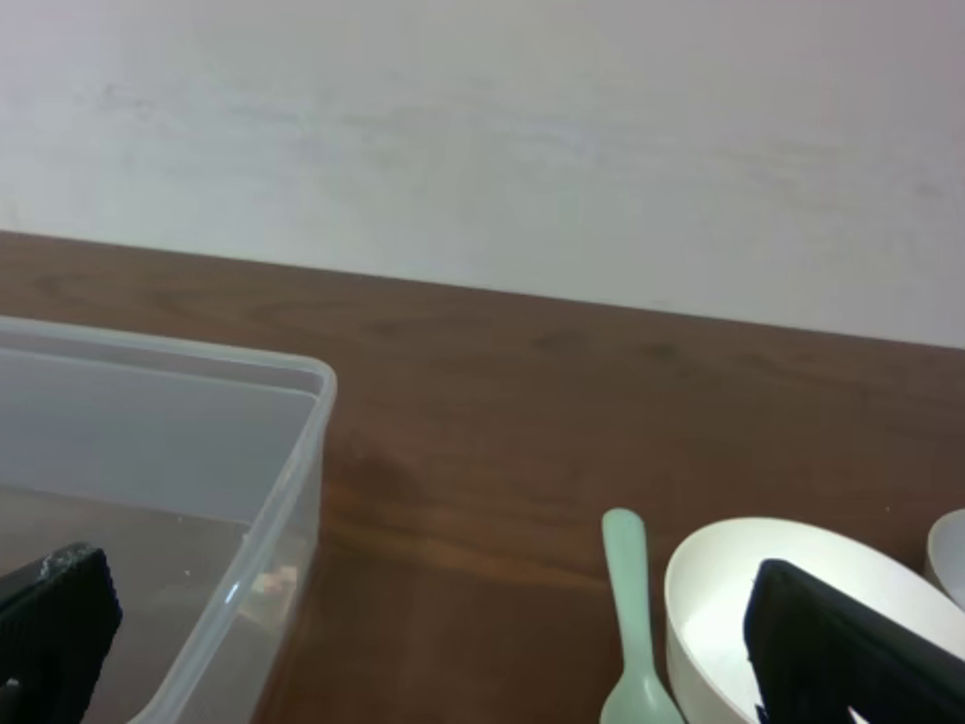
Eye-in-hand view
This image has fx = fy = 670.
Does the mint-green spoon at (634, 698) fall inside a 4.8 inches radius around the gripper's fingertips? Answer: nope
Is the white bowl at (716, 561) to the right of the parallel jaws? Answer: yep
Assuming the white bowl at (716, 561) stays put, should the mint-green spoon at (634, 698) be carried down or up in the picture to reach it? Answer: up
